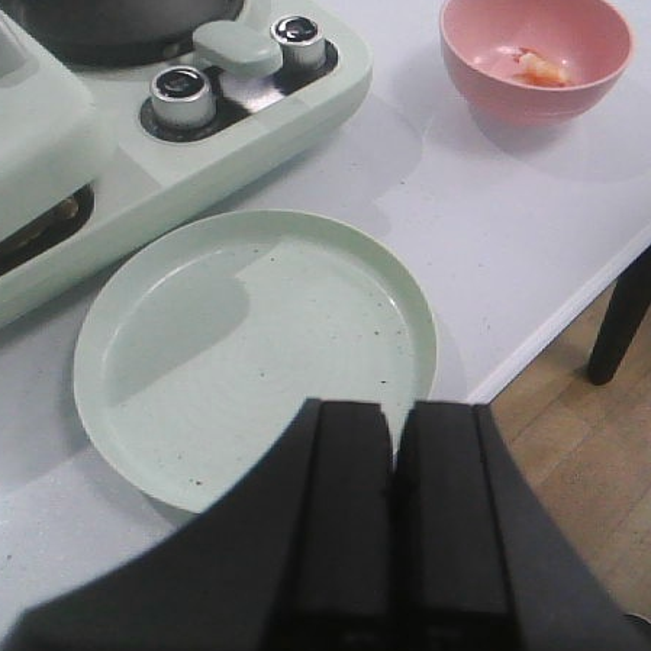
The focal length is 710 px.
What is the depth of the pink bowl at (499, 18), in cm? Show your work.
Actual span ≈ 13.3 cm
Edge pixels: (442, 50), (631, 50)
Span in pixels = 631 - 442 = 189 px
Depth = focal length * actual span / span in pixels = 710 * 13.3 / 189 = 50.0 cm
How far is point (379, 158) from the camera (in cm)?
48.9
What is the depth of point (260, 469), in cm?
9.1
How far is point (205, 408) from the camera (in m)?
0.364
